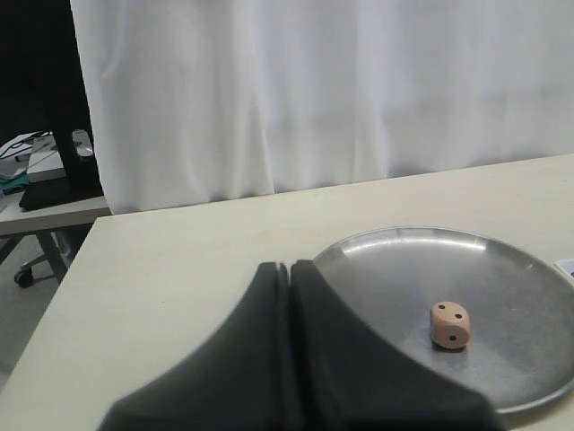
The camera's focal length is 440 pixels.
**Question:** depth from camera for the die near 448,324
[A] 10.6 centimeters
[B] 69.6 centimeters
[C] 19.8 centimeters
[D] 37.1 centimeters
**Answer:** [D]

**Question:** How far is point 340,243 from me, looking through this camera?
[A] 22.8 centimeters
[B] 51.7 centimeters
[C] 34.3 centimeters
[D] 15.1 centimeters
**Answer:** [B]

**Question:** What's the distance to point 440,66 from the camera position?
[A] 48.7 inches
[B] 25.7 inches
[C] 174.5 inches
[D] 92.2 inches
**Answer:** [B]

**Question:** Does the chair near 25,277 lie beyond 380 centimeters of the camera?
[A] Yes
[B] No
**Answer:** [B]

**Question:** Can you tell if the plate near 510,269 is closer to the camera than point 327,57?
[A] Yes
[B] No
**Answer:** [A]

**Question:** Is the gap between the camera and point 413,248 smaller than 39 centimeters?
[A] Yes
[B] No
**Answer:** [B]

